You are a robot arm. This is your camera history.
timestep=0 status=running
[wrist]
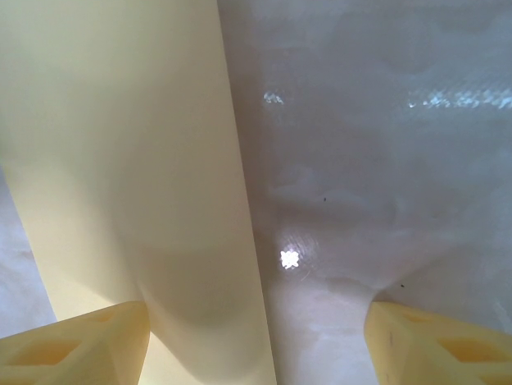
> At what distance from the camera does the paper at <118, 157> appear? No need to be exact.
3 inches
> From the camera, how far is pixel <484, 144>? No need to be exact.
3 inches
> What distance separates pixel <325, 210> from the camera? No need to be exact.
3 inches
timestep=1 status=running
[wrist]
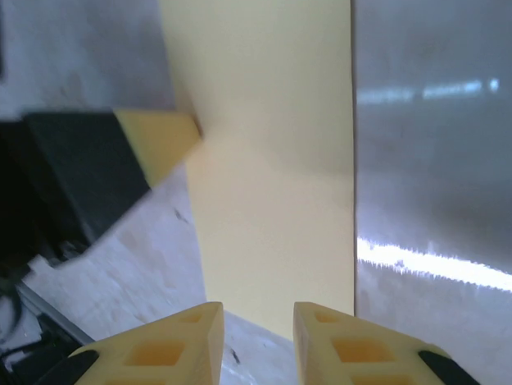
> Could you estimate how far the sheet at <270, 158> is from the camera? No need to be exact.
6 inches
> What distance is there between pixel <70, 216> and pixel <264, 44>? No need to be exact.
4 inches
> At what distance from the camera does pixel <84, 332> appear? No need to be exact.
16 inches
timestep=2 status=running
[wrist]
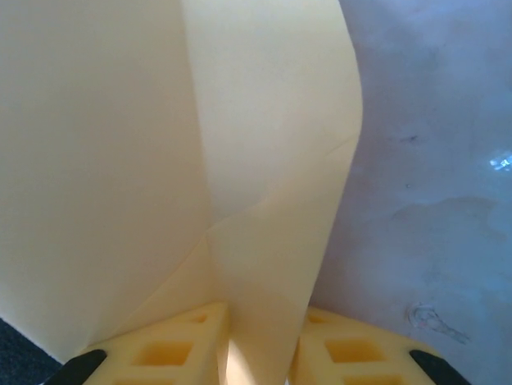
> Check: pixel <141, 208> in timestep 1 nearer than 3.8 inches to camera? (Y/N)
N
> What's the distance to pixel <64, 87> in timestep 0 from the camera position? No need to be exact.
3 inches
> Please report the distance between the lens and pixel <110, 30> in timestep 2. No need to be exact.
3 inches
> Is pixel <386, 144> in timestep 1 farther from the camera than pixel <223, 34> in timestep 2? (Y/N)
Y
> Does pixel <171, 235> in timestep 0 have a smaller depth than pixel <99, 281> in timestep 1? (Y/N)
Y
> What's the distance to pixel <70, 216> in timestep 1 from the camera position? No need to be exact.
5 inches
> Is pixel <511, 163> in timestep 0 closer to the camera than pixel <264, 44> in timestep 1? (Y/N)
Y
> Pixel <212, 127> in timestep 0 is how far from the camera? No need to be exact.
3 inches
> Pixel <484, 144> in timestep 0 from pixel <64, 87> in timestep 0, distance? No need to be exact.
4 inches
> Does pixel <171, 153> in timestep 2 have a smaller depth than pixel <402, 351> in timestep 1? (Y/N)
N
